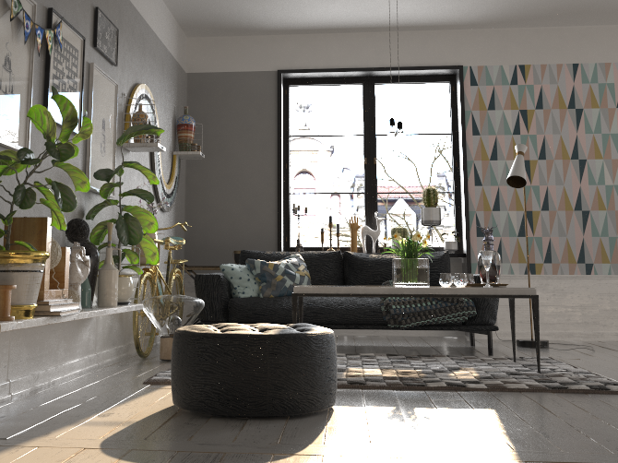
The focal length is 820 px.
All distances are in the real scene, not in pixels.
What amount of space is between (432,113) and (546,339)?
3287 centimetres

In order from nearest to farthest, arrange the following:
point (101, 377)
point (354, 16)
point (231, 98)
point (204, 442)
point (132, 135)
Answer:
point (204, 442) → point (101, 377) → point (132, 135) → point (354, 16) → point (231, 98)

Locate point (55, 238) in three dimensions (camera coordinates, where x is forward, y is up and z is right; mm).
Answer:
(4458, -42, -1399)

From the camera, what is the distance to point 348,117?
3926 centimetres

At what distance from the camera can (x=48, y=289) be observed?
11.9ft

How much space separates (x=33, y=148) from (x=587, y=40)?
231 inches

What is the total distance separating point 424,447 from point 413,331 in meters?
5.38

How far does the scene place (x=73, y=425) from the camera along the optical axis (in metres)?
3.18

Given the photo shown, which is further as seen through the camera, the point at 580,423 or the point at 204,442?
the point at 580,423

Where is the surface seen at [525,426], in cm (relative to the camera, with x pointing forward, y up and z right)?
(333, -74, 83)

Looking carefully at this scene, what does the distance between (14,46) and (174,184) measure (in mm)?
3739

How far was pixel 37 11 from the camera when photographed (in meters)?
4.09

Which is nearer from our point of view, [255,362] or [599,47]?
[255,362]

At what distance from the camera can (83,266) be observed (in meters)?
4.31

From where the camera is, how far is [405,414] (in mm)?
3569

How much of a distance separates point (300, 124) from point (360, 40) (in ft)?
103

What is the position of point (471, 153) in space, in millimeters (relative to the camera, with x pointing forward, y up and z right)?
(8015, 761, 1574)

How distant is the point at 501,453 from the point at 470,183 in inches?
212

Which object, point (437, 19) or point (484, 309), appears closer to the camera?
point (484, 309)

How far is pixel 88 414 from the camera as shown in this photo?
3435mm

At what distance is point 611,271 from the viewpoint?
790 cm

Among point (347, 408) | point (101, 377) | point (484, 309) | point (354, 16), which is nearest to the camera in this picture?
point (347, 408)

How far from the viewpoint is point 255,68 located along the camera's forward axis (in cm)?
815
